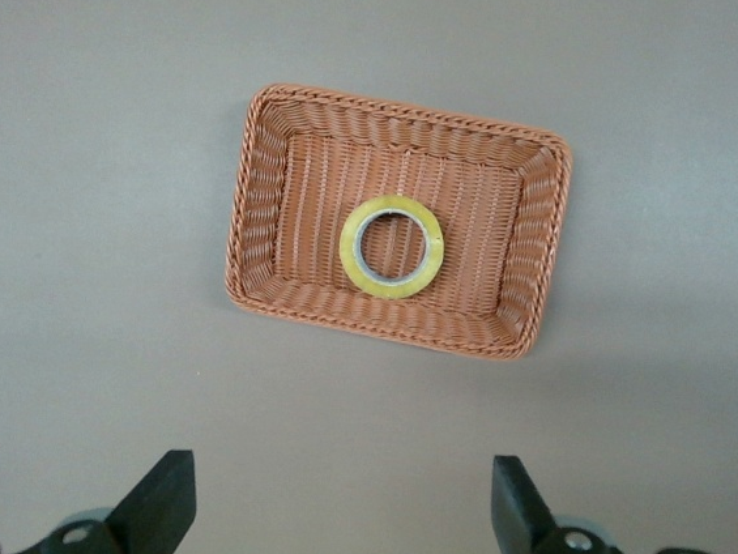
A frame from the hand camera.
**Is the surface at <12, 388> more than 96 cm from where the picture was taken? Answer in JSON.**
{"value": false}

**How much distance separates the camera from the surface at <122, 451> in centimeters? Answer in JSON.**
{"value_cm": 64.9}

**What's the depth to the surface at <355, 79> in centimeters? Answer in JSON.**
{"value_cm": 59.1}

